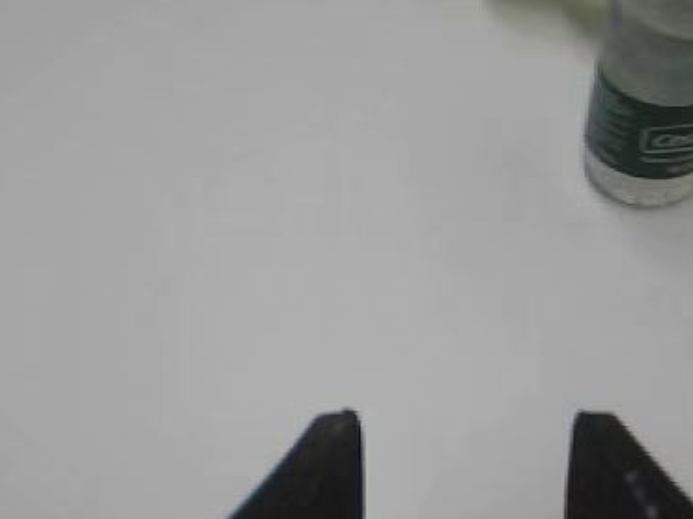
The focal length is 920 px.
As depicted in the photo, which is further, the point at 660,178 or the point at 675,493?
the point at 660,178

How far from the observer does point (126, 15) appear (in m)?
0.51

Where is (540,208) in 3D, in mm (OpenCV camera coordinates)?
(90, -24, 420)

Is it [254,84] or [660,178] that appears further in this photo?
[254,84]

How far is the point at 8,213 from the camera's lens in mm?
455

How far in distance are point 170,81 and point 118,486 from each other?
0.21 meters

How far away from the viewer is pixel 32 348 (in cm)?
41.6

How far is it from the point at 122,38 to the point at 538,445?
0.31 meters

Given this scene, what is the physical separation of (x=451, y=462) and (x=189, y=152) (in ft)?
0.66

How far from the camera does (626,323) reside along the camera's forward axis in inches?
15.17

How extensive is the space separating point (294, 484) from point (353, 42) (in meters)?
0.41

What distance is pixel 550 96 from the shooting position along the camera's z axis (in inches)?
17.80

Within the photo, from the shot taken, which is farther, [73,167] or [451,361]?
[73,167]

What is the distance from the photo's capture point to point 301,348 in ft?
1.31

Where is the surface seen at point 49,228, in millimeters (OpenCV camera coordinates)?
(-137, -15, 448)

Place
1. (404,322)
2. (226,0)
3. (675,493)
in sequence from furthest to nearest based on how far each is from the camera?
(226,0) > (404,322) > (675,493)

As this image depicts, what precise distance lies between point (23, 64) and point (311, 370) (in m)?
0.24

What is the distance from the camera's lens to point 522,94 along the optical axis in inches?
17.91

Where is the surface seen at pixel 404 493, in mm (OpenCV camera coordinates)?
(23, 92, 362)

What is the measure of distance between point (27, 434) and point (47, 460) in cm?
1.6

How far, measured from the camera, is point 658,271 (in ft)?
1.30

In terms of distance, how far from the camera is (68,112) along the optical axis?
48.3cm

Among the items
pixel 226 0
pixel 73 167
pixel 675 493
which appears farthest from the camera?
pixel 226 0
